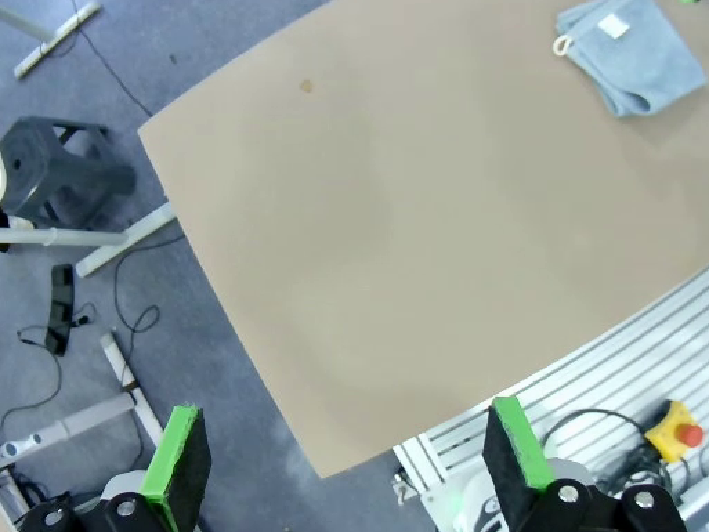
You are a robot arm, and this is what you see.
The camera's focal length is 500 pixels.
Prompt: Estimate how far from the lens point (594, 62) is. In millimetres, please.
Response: It's about 612 mm away.

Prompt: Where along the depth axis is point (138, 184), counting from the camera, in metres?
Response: I'd estimate 1.688 m.

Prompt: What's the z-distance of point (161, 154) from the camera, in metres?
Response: It's 0.706 m away.

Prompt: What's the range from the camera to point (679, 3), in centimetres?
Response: Looks like 58.8 cm.

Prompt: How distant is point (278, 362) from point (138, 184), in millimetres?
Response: About 1288 mm, straight-line.

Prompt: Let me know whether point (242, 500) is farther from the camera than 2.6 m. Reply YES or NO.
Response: NO.

